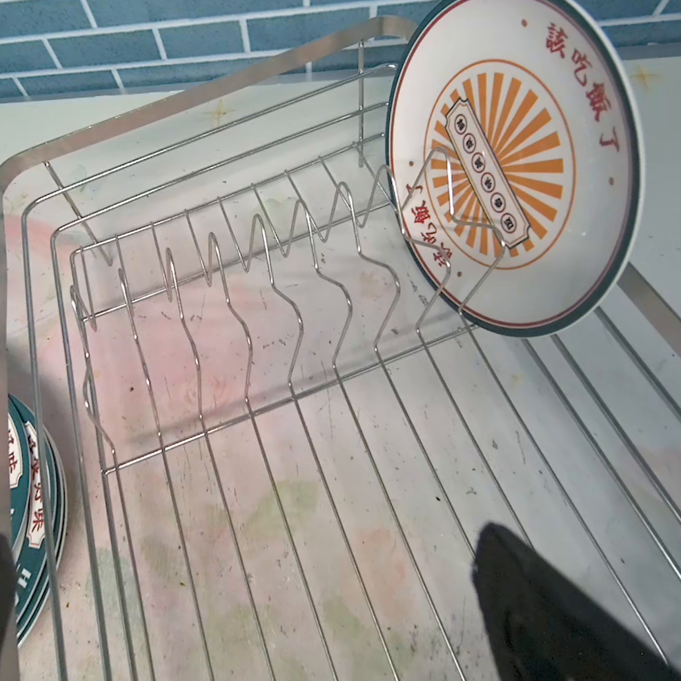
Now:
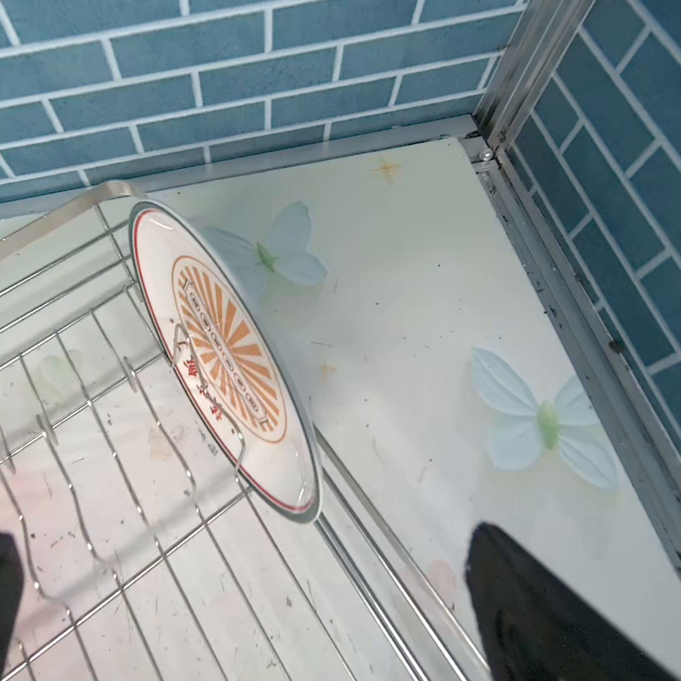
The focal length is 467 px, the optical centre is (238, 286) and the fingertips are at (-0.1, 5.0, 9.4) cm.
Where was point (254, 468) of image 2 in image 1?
[486, 302]
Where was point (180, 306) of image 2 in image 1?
[430, 141]
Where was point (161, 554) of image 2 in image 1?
[379, 361]
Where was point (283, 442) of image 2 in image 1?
[544, 258]
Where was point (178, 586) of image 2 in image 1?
[393, 390]
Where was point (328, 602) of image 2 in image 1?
[548, 446]
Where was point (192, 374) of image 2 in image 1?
[420, 221]
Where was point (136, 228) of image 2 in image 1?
[420, 42]
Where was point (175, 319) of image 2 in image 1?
[417, 159]
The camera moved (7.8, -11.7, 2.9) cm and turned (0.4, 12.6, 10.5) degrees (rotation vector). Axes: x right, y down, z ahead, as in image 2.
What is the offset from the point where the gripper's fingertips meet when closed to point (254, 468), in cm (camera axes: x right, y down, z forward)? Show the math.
In image 1: (486, 302)
Lens distortion: small
Without the rotation = (486, 302) rotated by (-0.4, -12.6, -10.5) degrees = (366, 271)
Shift in y = 271 - 468 = -197 px
Pixels from centre = 271 - 286 = -15 px
Depth = (focal length * move down - pixels from centre * move ahead) / shift = (467 * (-11.7) - (-15) * 2.9) / (-197) = (-5463.9 - (-43.5)) / (-197) = -5420.4 / (-197) = 27.5 cm
Right of the camera: about 0.9 cm
Down from the camera: about 10.0 cm
From the fingertips = (right, down, depth) - fingertips = (0.9, 10.0, 27.5) - (-0.1, 5.0, 9.4) = (1.0, 5.0, 18.1) cm
Between the fingers? no
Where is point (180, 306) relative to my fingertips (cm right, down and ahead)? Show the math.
In image 1: (430, 141)
Lens distortion: small
Without the rotation = (430, 141) rotated by (-0.4, -12.6, -10.5) degrees = (292, 131)
Shift in y = 131 - 306 = -175 px
Pixels from centre = 131 - 286 = -155 px
Depth = (focal length * move down - pixels from centre * move ahead) / shift = (467 * (-11.7) - (-155) * 2.9) / (-175) = (-5463.9 - (-449.5)) / (-175) = -5014.4 / (-175) = 28.7 cm
Right of the camera = (x - centre x) * depth / focal length = (180 - 238) * 28.7 / 467 = -3.6 cm
Down from the camera = (y - centre y) * depth / focal length = (306 - 286) * 28.7 / 467 = 1.2 cm
From the fingertips = (right, down, depth) - fingertips = (-3.6, 1.2, 28.7) - (-0.1, 5.0, 9.4) = (-3.5, -3.8, 19.3) cm
Between the fingers? no
